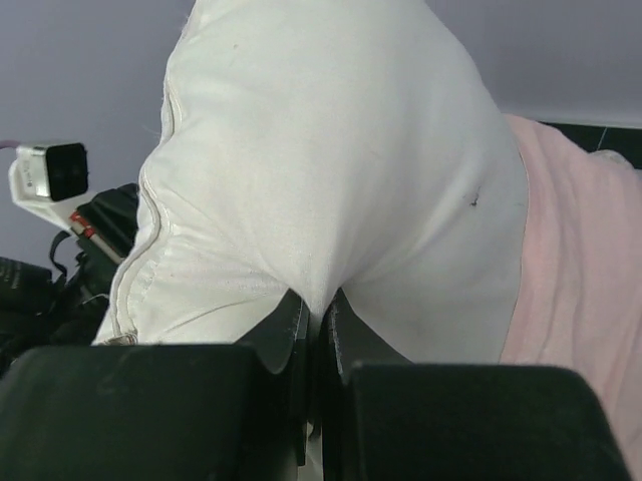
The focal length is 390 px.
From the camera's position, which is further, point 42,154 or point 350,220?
point 42,154

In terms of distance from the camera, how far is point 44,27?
2.012ft

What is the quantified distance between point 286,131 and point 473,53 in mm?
622

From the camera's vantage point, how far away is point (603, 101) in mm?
603

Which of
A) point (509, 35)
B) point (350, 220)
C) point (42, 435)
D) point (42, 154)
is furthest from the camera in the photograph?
point (509, 35)

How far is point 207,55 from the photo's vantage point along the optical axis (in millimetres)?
181

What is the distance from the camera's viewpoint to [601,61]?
1.807ft

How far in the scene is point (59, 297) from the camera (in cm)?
31.3

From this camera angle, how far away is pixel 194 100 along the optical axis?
0.575 ft

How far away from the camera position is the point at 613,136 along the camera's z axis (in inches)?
23.88

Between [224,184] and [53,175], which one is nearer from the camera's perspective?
[224,184]

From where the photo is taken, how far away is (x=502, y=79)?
0.662 meters

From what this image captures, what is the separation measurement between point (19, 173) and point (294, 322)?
0.926 ft

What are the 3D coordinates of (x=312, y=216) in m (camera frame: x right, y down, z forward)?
(-0.004, -0.008, 0.140)

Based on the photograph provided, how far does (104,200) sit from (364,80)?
0.224 metres

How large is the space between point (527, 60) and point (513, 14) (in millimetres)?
82

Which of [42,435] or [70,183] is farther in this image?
[70,183]

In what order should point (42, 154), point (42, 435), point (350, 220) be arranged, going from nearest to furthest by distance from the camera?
point (42, 435) → point (350, 220) → point (42, 154)

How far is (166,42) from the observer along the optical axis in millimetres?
751

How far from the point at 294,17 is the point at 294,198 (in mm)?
88

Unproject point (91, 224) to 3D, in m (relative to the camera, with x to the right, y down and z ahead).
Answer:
(-0.167, -0.011, 0.282)

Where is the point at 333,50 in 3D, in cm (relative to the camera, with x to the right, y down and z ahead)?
(0.5, -7.9, 16.4)
